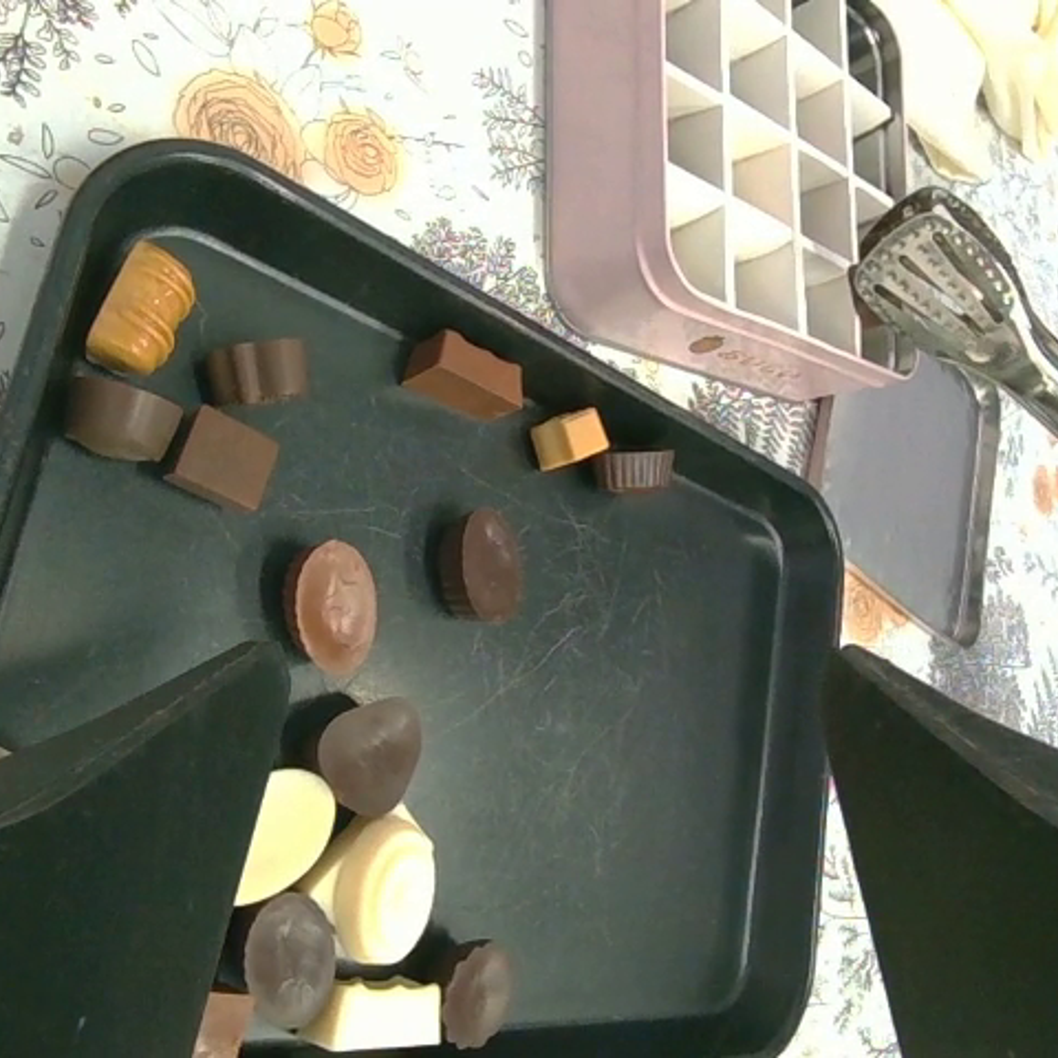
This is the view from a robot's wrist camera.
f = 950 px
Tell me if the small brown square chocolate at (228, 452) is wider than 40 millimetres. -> nope
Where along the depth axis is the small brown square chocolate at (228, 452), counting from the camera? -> approximately 242 millimetres
